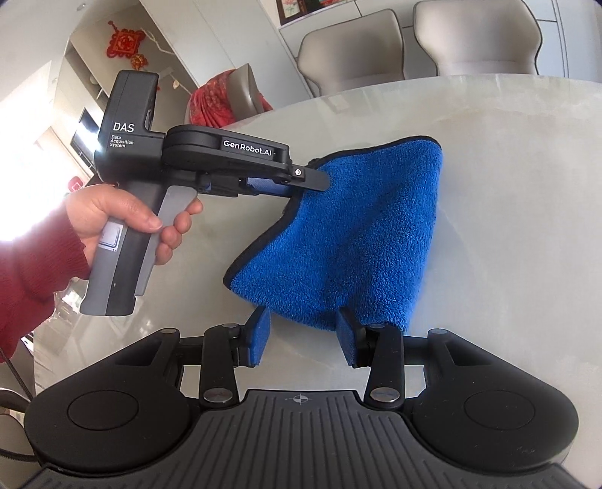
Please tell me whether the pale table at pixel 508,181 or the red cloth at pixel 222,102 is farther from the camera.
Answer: the red cloth
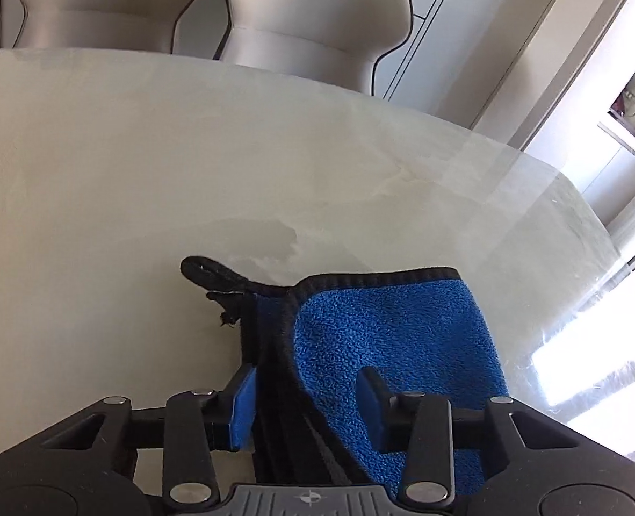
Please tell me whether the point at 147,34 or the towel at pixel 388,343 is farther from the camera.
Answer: the point at 147,34
